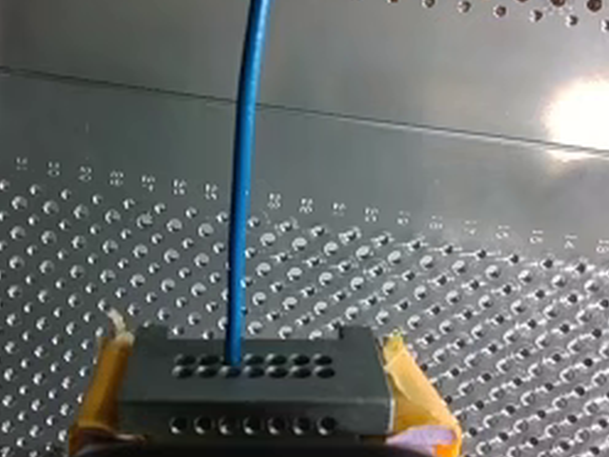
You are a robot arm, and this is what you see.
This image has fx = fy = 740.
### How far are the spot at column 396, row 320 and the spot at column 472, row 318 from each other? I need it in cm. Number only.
5

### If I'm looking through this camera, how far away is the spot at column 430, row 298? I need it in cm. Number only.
47

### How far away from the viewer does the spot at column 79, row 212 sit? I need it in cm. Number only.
46

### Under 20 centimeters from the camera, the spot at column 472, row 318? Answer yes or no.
no

